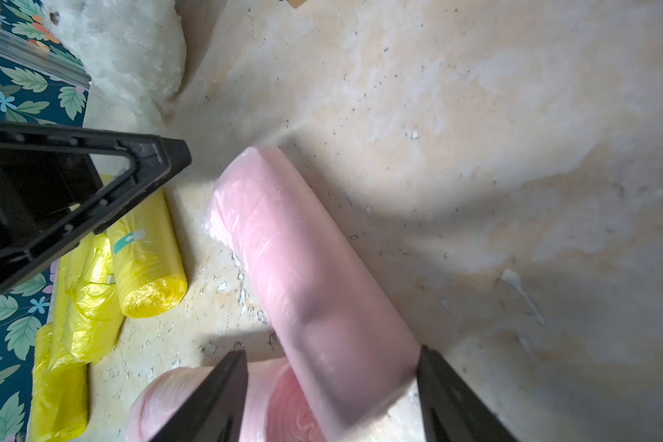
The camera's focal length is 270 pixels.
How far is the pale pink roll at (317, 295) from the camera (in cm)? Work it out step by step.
Real size: about 12.5 cm
Opposite edges: (238, 156), (383, 410)
Size in pixels = sqrt((383 - 238)^2 + (410 - 156)^2) = 292 px
Depth = focal length * real size / size in pixels = 270 * 12.5 / 292 = 11.6 cm
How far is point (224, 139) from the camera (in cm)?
24.8
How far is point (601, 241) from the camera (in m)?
0.093
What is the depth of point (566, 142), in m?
0.103
